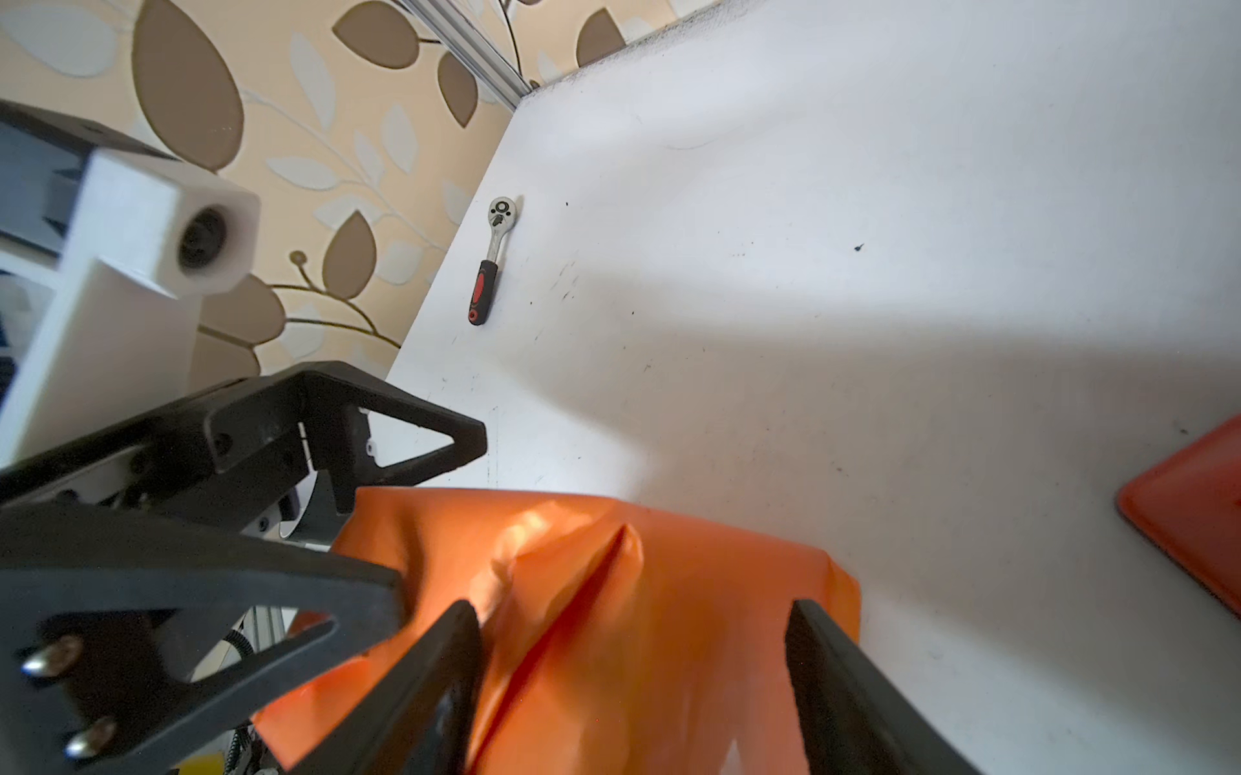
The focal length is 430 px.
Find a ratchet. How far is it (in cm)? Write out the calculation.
Position in the image: (494, 262)
Edges: (470, 323), (508, 198)
Apparent size = √((508 - 470)² + (323 - 198)²) = 131 px
Physical size ≈ 14.3 cm
Distance from the camera = focal length · physical size / apparent size = 430 · 14.3 / 131 = 46.9 cm
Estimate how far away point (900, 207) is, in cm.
21.0
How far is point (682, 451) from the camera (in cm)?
24.0
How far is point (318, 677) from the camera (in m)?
0.118
